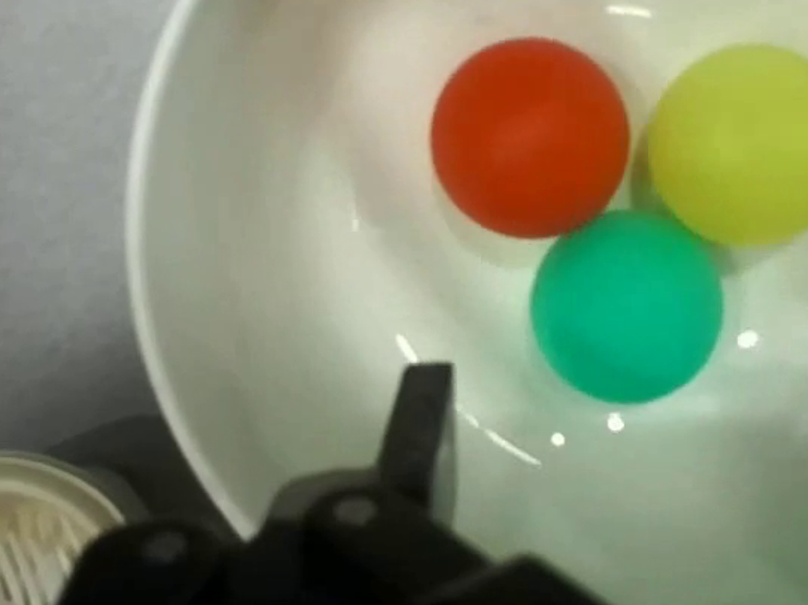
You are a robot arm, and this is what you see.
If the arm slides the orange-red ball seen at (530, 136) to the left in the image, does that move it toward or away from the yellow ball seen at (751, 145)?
away from

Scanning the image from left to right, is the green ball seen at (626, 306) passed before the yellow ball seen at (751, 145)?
yes

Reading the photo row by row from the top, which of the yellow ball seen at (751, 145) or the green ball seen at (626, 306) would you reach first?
the yellow ball

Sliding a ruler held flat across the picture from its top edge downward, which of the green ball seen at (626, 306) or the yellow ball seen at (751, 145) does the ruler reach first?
the yellow ball

